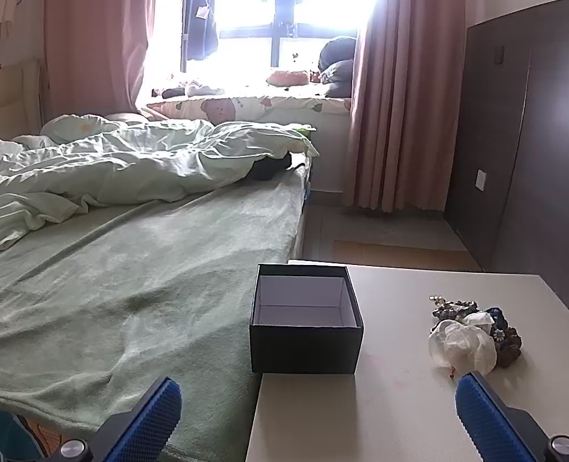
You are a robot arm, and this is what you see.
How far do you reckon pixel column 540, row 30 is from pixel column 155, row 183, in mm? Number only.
1386
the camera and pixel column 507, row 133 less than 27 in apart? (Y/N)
N
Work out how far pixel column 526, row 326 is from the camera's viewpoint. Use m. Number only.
0.371
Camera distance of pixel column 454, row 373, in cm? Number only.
30.9
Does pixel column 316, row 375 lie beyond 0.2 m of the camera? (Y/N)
Y
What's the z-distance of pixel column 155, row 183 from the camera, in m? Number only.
0.796
